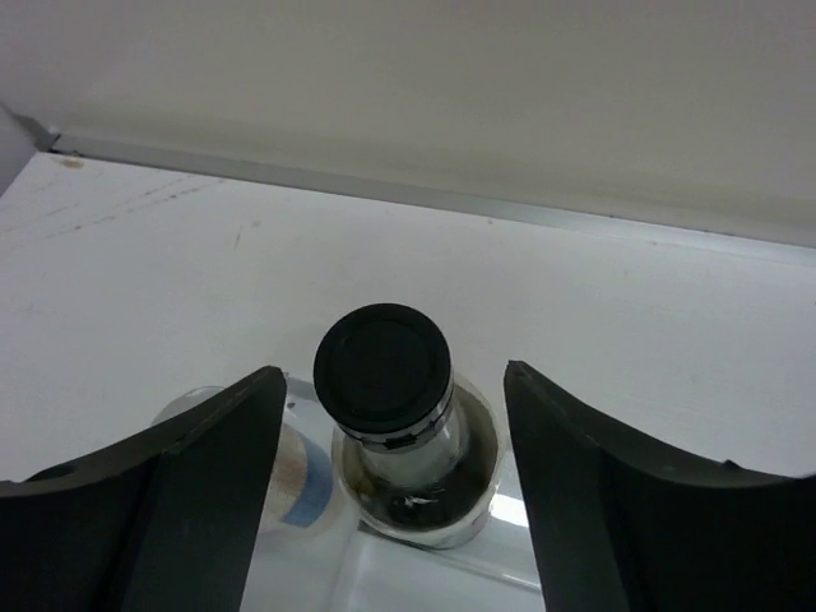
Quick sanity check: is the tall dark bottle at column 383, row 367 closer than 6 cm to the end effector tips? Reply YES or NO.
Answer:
YES
